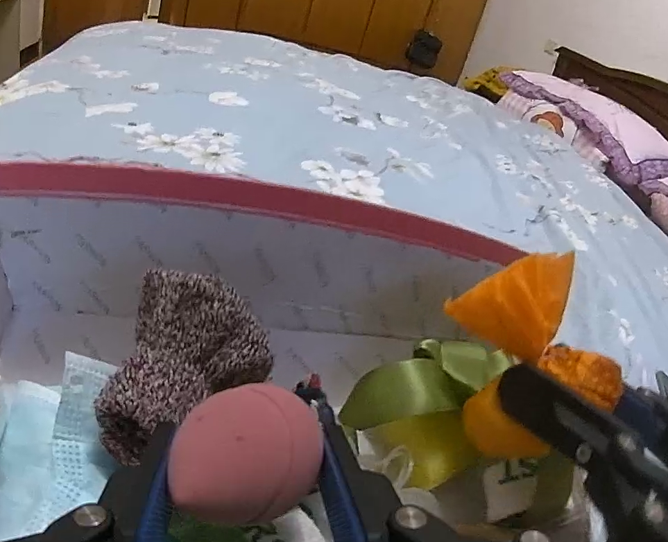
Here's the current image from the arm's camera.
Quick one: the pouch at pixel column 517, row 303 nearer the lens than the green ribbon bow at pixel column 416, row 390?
Yep.
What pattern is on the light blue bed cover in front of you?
White flowers
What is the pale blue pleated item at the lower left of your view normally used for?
Covering the nose and mouth
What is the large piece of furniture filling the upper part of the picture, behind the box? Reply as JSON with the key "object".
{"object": "bed"}
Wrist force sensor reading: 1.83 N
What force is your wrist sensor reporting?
My wrist force sensor reads 1.83 N.
